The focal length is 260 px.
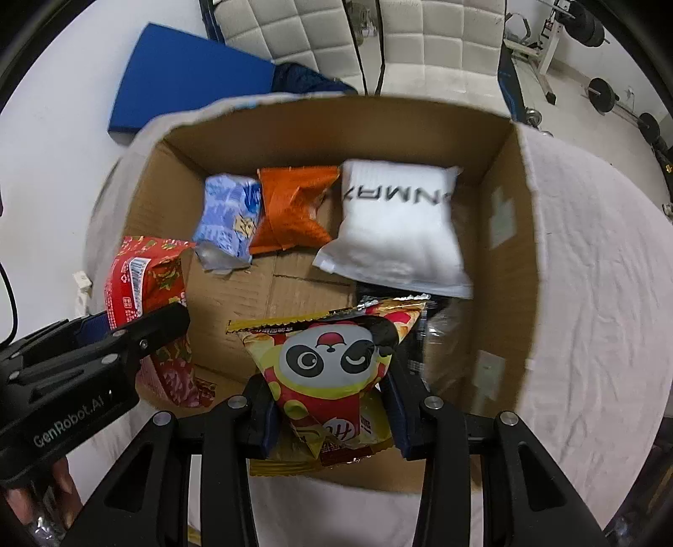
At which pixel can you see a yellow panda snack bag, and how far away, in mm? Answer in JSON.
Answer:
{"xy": [332, 366], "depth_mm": 84}

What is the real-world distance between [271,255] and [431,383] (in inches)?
8.09

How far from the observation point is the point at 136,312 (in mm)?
106

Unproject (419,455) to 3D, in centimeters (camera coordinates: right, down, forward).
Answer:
(2.5, 5.0, 6.2)

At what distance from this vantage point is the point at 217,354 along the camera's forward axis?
265mm

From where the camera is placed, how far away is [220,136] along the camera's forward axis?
8.10 inches

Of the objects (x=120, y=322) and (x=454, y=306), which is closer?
(x=120, y=322)

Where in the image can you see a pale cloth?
[597, 295]

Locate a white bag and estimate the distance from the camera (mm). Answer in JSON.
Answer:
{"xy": [400, 227], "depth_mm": 180}

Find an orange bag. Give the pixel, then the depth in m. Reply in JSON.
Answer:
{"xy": [290, 206], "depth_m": 0.210}

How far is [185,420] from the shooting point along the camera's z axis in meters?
0.068

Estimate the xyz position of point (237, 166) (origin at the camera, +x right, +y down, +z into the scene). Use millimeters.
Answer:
(-113, -139, 263)

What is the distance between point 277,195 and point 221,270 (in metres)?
0.111

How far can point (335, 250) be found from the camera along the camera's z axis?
0.208 m

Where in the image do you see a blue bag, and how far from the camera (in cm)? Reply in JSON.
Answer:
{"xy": [225, 215], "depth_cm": 23.6}

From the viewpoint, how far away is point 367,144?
20.3 centimetres

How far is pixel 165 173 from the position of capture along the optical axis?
0.729ft

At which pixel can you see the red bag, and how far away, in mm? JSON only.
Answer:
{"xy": [143, 290], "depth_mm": 105}

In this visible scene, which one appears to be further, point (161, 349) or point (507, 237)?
point (507, 237)

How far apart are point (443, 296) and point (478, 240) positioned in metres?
0.074

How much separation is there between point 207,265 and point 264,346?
0.218 meters

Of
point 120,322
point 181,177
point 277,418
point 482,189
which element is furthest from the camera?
point 181,177

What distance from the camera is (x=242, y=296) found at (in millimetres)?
268
